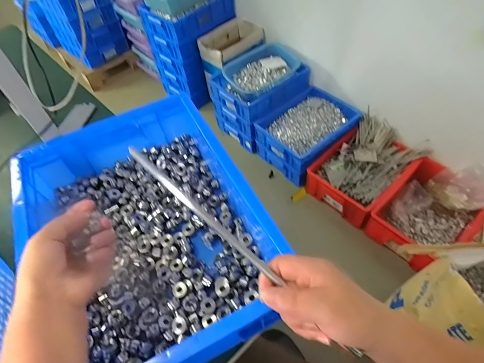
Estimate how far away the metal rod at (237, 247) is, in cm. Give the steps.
Opposite edges: (129, 148), (361, 356)
True size: about 31.4 cm
Apparent size = sqrt((361 - 129)^2 + (356 - 148)^2) = 312 px
Focal length: about 320 px
Distance = focal length * true size / apparent size = 320 * 31.4 / 312 = 32.2 cm
